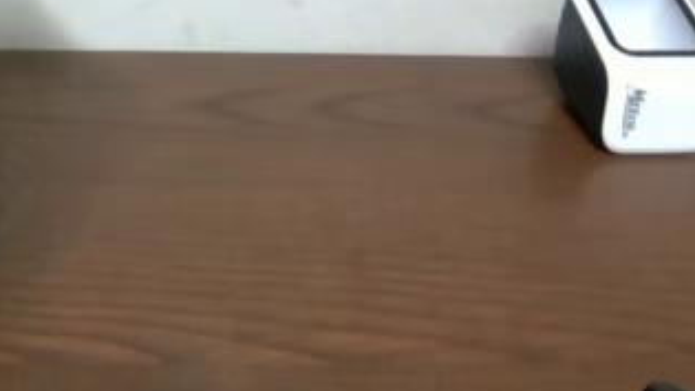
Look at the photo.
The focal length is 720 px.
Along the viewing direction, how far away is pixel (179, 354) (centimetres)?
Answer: I'd estimate 32.3 cm.
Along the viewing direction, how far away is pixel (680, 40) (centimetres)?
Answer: I'd estimate 49.1 cm.
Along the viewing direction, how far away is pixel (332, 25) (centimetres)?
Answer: I'd estimate 58.6 cm.
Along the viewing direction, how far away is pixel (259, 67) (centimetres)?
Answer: I'd estimate 58.0 cm.
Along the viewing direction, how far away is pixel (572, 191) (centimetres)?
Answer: I'd estimate 45.7 cm.
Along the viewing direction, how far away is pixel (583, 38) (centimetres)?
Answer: I'd estimate 50.3 cm.
